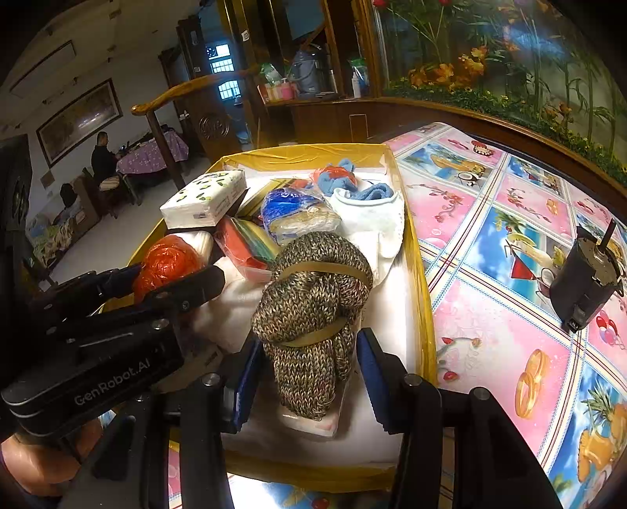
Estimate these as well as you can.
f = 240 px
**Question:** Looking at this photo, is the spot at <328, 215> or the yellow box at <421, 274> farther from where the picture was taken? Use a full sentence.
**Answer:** Given the spot at <328, 215> and the yellow box at <421, 274>, the farther one from the lens is the spot at <328, 215>.

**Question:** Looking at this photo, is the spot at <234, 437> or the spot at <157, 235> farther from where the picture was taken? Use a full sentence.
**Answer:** Given the spot at <234, 437> and the spot at <157, 235>, the farther one from the lens is the spot at <157, 235>.

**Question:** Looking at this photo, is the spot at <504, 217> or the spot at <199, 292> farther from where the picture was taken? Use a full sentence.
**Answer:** Given the spot at <504, 217> and the spot at <199, 292>, the farther one from the lens is the spot at <504, 217>.

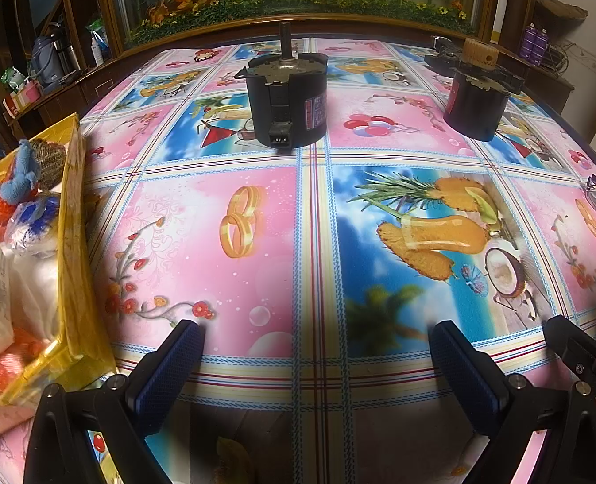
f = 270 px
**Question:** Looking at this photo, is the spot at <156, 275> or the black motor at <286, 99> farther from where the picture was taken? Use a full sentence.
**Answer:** Given the spot at <156, 275> and the black motor at <286, 99>, the farther one from the lens is the black motor at <286, 99>.

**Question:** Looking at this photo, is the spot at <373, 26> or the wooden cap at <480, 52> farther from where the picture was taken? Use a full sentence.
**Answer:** Given the spot at <373, 26> and the wooden cap at <480, 52>, the farther one from the lens is the spot at <373, 26>.

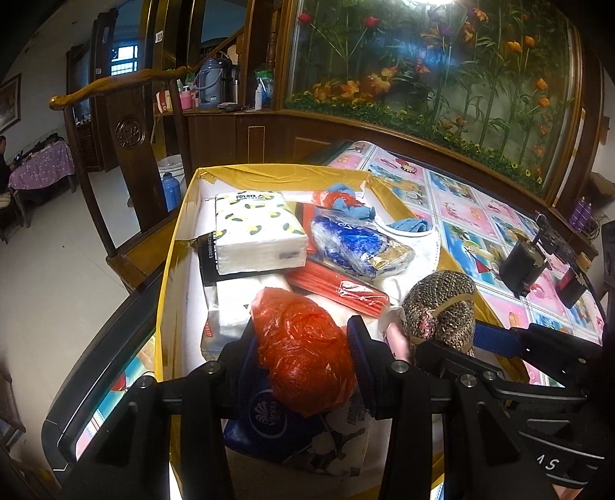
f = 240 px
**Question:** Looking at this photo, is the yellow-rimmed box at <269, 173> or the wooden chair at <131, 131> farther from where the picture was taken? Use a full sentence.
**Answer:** Given the yellow-rimmed box at <269, 173> and the wooden chair at <131, 131>, the farther one from the lens is the wooden chair.

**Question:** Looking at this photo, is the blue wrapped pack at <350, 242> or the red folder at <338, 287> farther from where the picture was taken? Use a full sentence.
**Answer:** Given the blue wrapped pack at <350, 242> and the red folder at <338, 287>, the farther one from the lens is the blue wrapped pack.

